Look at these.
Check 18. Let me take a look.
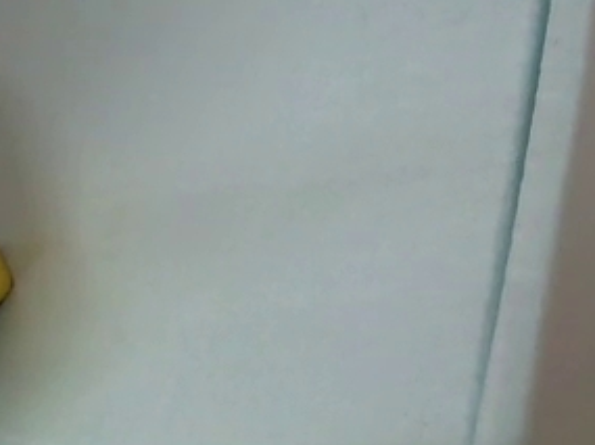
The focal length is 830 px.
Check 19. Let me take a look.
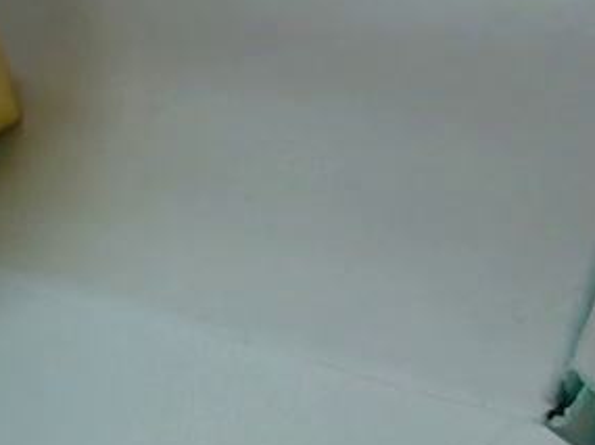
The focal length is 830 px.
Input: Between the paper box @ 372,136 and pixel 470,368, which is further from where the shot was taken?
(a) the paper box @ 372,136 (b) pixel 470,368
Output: (a) the paper box @ 372,136
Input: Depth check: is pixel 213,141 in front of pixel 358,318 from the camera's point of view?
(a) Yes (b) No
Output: (b) No
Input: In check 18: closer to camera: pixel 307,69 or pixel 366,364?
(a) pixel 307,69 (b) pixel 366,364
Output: (b) pixel 366,364
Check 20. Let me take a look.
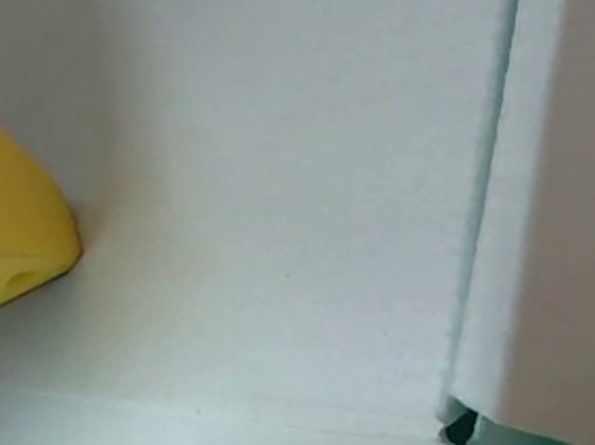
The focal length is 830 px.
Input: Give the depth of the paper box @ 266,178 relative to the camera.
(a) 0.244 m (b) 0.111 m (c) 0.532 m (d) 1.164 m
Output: (b) 0.111 m
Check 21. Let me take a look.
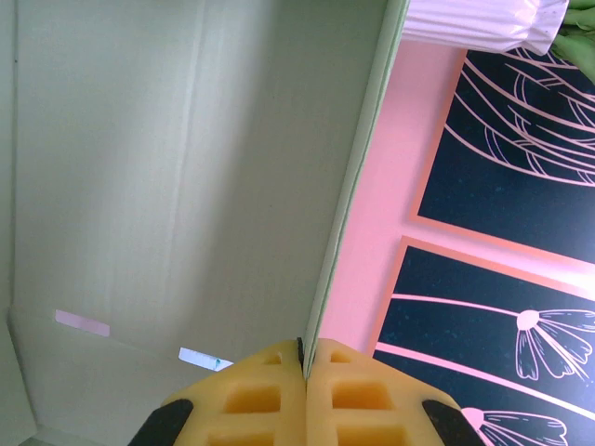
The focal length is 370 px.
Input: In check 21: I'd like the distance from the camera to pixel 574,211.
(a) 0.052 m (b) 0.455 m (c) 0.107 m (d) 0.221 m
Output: (b) 0.455 m
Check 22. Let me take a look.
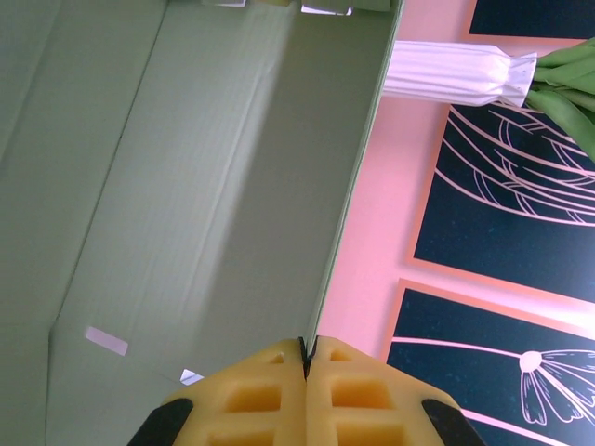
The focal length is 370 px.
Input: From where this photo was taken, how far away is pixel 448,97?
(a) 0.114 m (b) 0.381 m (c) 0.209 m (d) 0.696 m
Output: (b) 0.381 m
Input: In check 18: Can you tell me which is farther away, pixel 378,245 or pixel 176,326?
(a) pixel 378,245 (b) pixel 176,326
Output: (b) pixel 176,326
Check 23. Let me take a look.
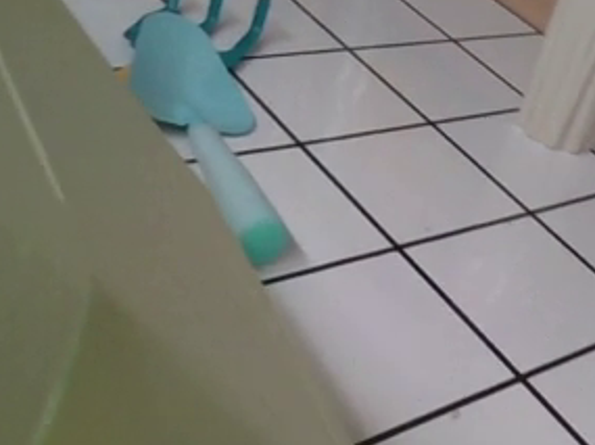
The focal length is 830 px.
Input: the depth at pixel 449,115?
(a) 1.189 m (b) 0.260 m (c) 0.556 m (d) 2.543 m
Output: (c) 0.556 m
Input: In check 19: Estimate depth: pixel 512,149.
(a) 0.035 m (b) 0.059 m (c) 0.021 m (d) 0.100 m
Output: (d) 0.100 m
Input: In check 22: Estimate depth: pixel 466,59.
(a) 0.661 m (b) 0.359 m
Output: (b) 0.359 m
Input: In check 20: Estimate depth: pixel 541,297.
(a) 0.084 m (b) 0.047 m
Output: (a) 0.084 m
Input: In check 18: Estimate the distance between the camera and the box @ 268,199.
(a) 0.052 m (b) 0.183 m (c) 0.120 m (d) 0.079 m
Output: (c) 0.120 m
